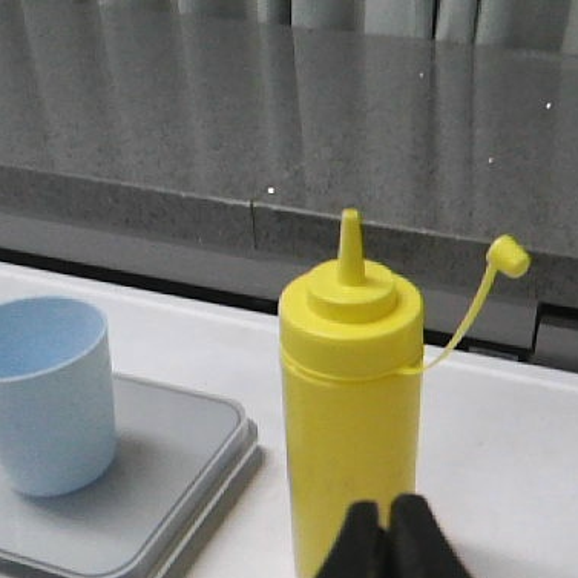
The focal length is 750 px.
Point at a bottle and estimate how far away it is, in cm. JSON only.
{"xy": [351, 318], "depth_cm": 30.1}
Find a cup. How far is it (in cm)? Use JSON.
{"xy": [45, 420], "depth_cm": 35.3}
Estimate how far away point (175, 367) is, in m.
0.56
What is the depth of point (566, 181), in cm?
62.8
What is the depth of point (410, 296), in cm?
32.3
